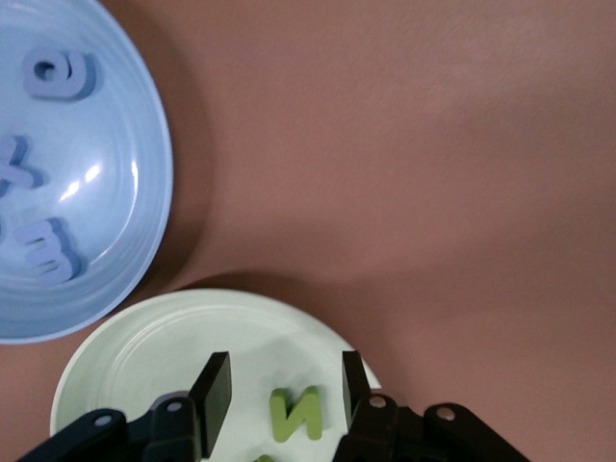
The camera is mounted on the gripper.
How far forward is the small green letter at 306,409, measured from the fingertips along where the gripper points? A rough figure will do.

5 cm from the fingertips.

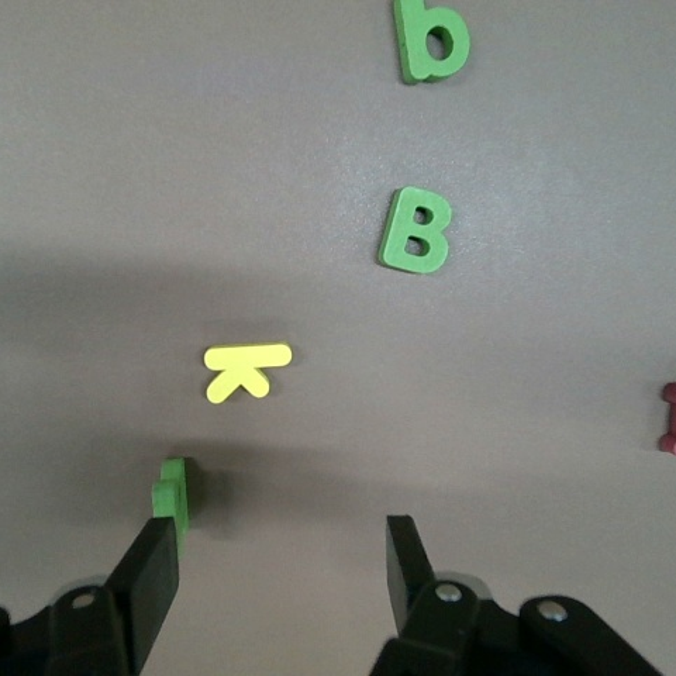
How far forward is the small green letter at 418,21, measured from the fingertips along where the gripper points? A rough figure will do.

5 cm from the fingertips.

